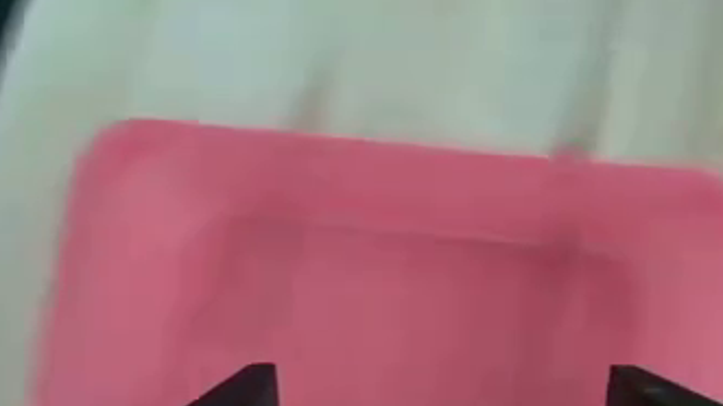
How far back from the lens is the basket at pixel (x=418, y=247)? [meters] 0.248 m
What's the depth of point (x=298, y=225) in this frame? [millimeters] 251 mm
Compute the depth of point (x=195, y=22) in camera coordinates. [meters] 0.276 m
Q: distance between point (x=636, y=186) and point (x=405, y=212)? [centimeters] 8.0 cm
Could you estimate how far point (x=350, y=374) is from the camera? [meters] 0.237 m
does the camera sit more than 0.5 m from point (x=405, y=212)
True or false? False
